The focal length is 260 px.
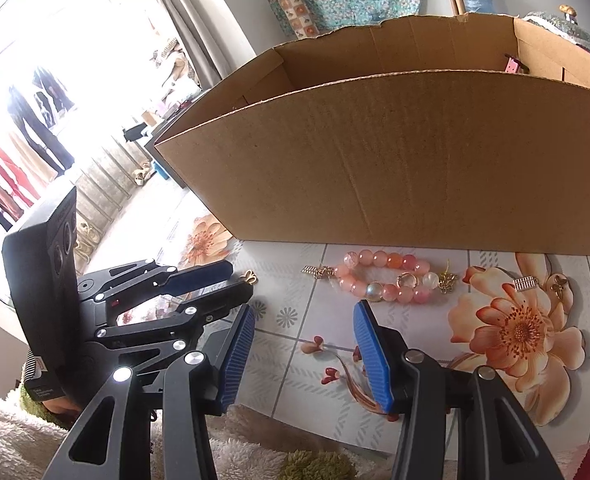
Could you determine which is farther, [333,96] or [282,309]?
[282,309]

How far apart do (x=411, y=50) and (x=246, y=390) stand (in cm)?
34.9

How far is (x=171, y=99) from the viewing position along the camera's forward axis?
1530 millimetres

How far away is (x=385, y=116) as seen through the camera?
8.4 centimetres

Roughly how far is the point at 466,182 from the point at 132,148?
2.73 m

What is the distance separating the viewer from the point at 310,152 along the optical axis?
0.11 meters

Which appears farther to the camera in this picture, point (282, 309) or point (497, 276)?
point (282, 309)

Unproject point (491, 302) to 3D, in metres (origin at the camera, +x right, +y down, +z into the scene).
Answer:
(0.111, 0.034, 0.110)

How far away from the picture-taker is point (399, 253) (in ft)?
0.49

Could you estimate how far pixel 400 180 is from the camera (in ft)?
0.36

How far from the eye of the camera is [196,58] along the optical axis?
1.39 m

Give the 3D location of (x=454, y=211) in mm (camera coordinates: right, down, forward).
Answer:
(82, -15, 113)

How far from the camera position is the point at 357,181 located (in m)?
0.12

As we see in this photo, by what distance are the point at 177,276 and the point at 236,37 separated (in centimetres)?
187.0

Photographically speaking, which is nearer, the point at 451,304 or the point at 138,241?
the point at 451,304

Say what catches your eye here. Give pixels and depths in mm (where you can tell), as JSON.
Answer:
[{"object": "pink strap", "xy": [513, 65]}, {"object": "tall open cardboard box", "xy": [409, 160], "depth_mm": 98}]

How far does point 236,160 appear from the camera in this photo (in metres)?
0.14

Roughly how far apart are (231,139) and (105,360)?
0.13 metres
